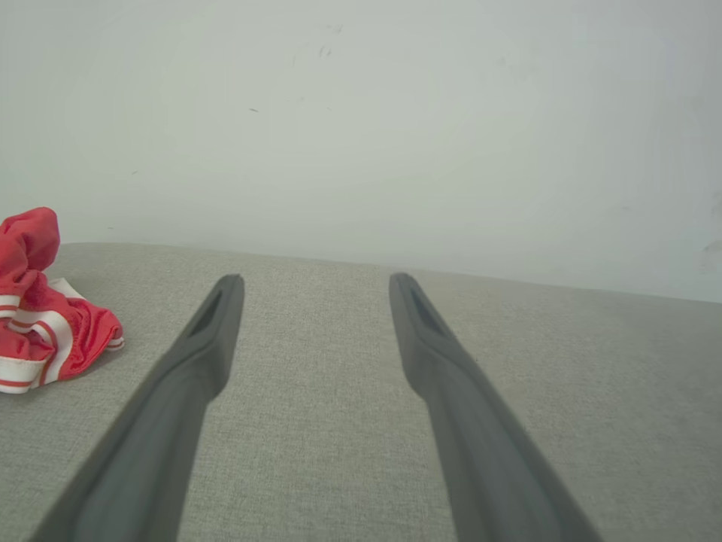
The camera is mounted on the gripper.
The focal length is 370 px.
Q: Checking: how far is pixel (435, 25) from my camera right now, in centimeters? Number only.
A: 52.2
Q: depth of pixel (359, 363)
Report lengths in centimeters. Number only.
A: 31.5
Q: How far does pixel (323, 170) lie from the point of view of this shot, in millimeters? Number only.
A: 612
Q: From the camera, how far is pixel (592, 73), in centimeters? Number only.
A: 56.2
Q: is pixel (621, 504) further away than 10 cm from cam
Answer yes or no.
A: yes
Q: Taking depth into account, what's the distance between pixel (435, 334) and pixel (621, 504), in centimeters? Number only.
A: 25.4
